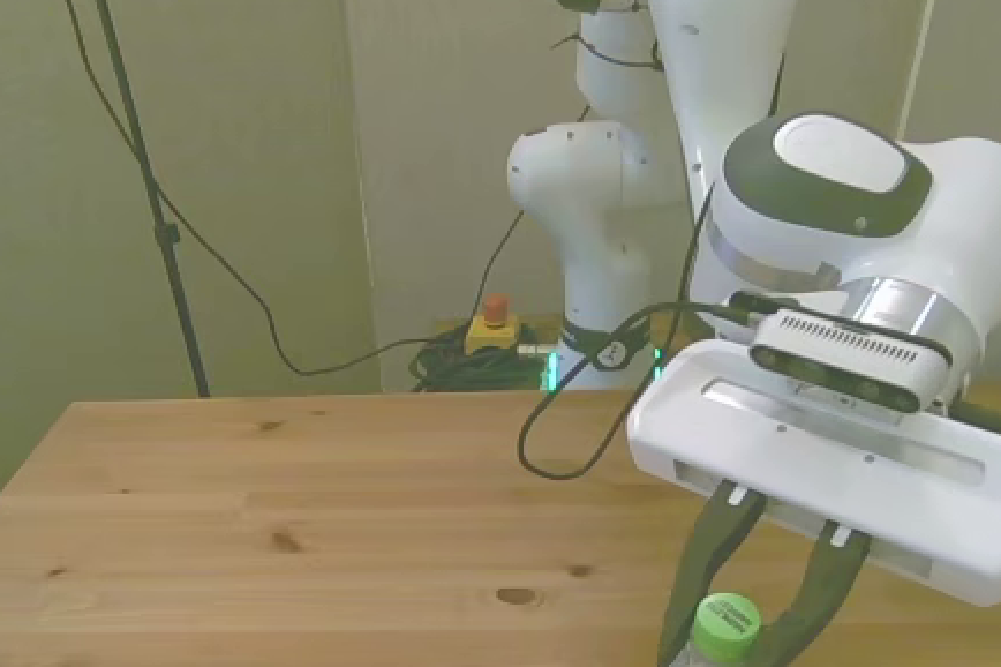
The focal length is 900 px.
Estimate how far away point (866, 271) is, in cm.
47.1
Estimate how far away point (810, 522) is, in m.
0.452
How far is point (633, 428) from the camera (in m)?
0.484
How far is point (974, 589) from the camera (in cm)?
40.0
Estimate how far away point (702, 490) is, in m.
0.482
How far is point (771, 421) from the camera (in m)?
0.460
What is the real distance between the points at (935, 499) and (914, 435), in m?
0.037
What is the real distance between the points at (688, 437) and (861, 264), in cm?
13.0
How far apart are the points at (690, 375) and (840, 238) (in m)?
0.103
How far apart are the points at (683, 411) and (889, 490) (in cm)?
10.9
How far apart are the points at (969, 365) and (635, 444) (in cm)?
16.8
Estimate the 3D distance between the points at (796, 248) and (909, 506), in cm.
15.8
